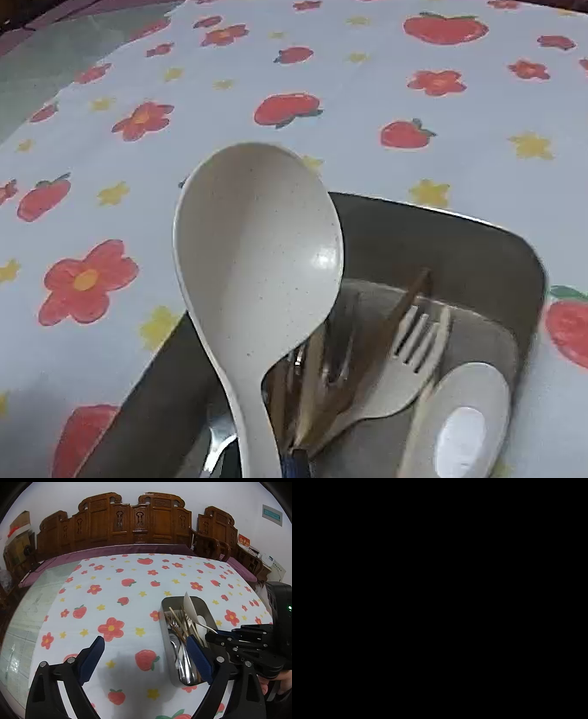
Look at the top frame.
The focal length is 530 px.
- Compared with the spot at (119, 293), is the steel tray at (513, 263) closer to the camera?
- Yep
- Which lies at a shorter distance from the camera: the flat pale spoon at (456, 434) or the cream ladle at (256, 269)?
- The cream ladle
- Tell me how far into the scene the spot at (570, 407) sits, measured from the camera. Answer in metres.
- About 0.192 metres
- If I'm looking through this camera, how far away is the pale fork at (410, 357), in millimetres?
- About 215 millimetres
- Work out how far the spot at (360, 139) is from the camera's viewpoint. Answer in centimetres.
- About 35.1 centimetres
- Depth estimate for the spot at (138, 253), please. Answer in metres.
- About 0.312 metres
